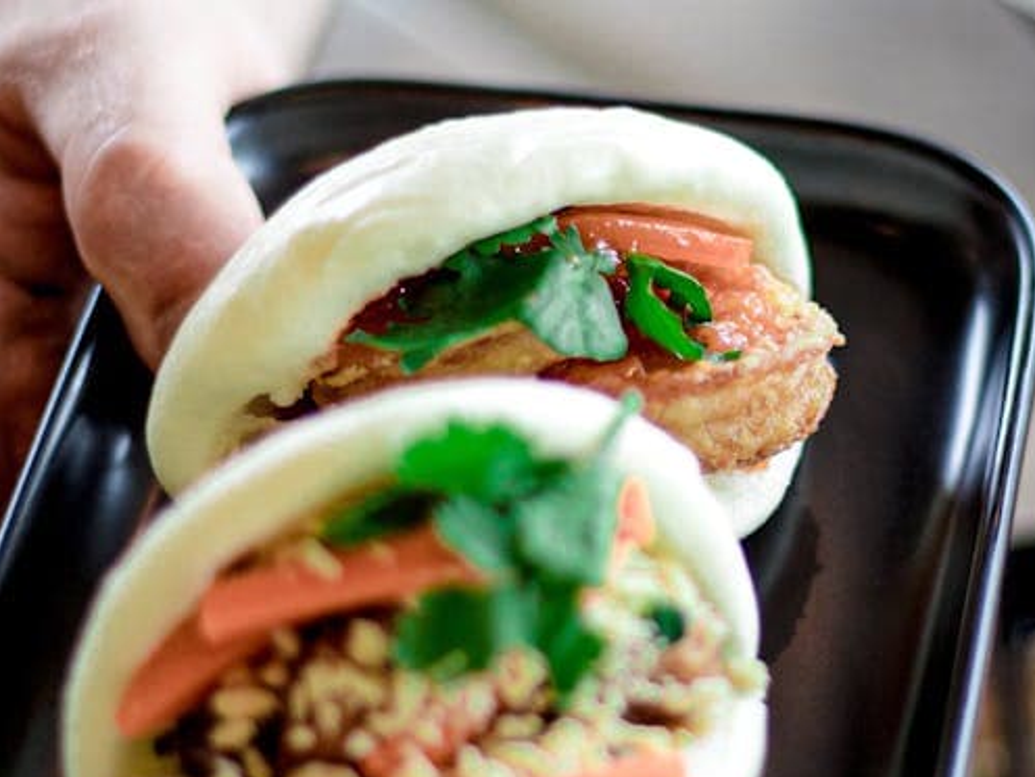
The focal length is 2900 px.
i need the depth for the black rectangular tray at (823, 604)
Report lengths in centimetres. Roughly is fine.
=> About 45 centimetres from the camera.
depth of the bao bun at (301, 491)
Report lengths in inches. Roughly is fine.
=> Maybe 15 inches.
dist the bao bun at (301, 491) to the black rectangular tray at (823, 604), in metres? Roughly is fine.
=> About 0.10 metres.
